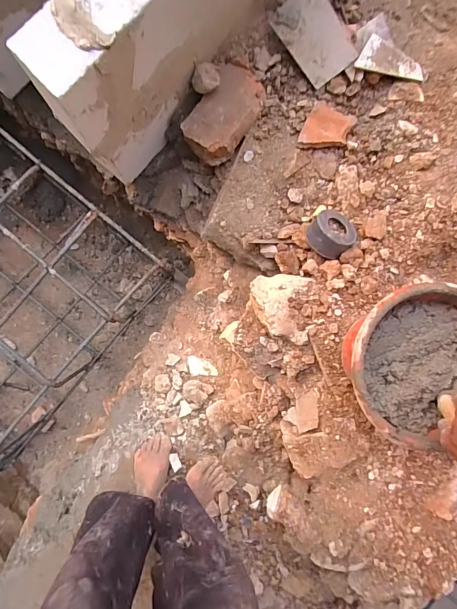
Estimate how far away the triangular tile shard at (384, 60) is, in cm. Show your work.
Edge pixels: (364, 46), (422, 82)
True span ~ 12.9 cm
Span in the image = sqrt((422 - 364)**2 + (82 - 46)**2) = 68 px
Focal length ~ 370 px
Distance from the camera = focal length * true span / span in the image = 370 * 12.9 / 68 = 70.2 cm
